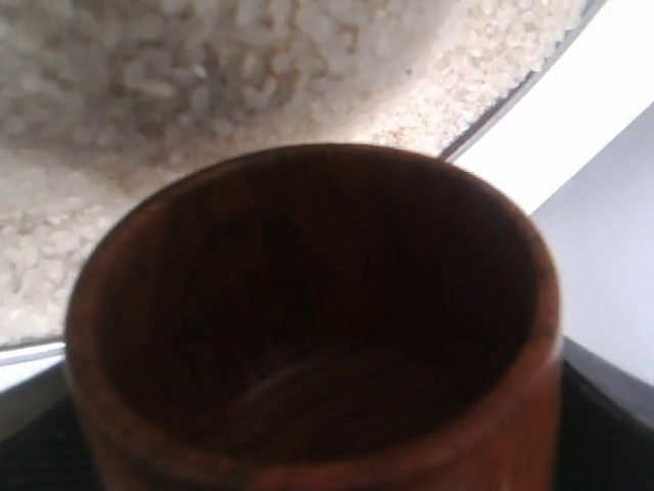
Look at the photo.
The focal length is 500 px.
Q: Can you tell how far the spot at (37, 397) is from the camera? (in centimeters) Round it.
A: 8 centimeters
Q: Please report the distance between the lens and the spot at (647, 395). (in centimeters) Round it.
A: 8 centimeters
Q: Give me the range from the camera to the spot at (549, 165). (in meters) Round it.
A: 0.38 meters
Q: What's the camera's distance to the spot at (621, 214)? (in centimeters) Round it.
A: 44 centimeters
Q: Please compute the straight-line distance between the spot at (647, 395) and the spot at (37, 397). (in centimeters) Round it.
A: 9 centimeters
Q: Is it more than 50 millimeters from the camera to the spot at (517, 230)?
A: Yes
